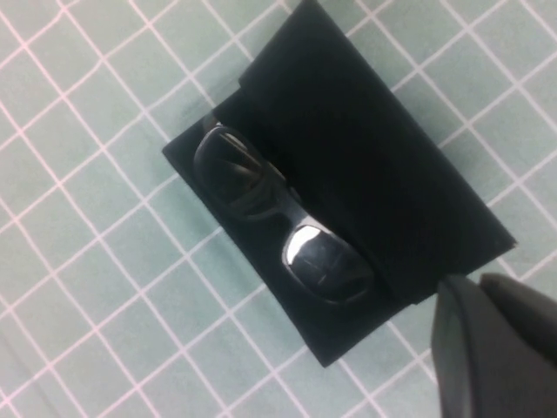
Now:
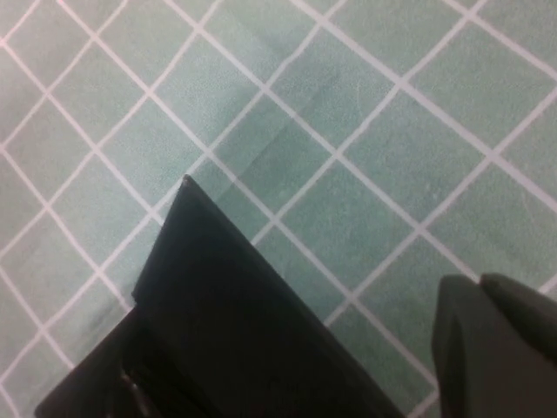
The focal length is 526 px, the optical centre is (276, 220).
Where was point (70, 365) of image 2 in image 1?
[165, 138]
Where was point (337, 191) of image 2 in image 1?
[368, 39]
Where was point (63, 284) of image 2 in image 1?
[161, 82]
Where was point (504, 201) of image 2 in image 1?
[469, 57]
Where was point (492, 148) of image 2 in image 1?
[466, 24]
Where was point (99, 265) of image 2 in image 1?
[191, 71]
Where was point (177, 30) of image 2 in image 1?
out of view
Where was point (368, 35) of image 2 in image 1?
out of view
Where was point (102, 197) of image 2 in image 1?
[195, 23]
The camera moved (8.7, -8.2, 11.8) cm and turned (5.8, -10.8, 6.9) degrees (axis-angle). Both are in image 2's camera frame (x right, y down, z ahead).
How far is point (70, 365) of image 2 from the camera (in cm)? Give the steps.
Match in image 1: (165, 138)
Lens distortion: small
Corrected for the turn = (165, 138) rotated by (-5.8, 10.8, -6.9) degrees = (261, 201)
Disparity in x = 261 - 70 = 191 px
Pixels from centre = 261 - 276 = -15 px
Depth = (focal length × move right - pixels from centre × move ahead) / disparity = (526 × 8.7 - (-15) × 11.8) / 191 = (4576.2 - (-177)) / 191 = 4753.2 / 191 = 24.9 cm
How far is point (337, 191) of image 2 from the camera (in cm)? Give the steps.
Match in image 1: (368, 39)
Lens distortion: small
Corrected for the turn = (368, 39) rotated by (-5.8, 10.8, -6.9) degrees = (450, 74)
Disparity in y = 74 - 191 = -117 px
Pixels from centre = 74 - 220 = -146 px
Depth = (focal length × move down - pixels from centre × move ahead) / disparity = (526 × (-8.2) - (-146) × 11.8) / (-117) = (-4313.2 - (-1722.8)) / (-117) = -2590.4 / (-117) = 22.1 cm
